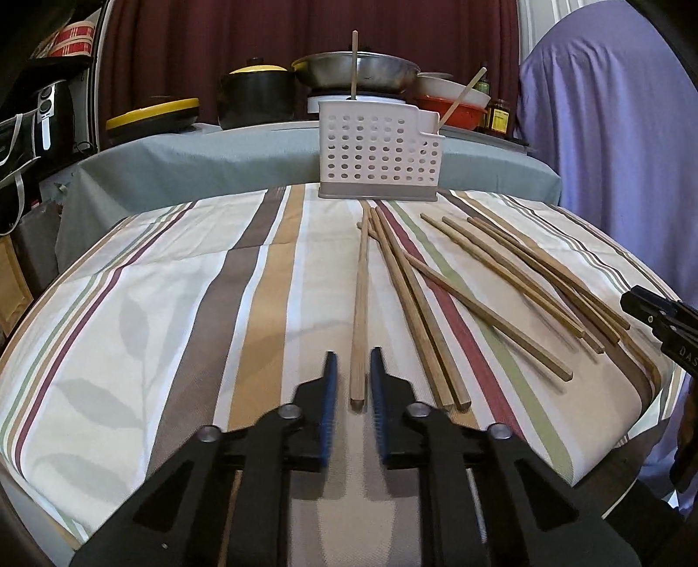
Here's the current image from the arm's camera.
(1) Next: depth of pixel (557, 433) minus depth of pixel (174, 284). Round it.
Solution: -4 inches
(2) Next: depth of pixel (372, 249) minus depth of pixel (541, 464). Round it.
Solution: 8 inches
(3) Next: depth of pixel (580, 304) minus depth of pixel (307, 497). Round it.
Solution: 4 inches
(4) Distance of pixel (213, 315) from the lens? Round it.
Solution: 6 inches
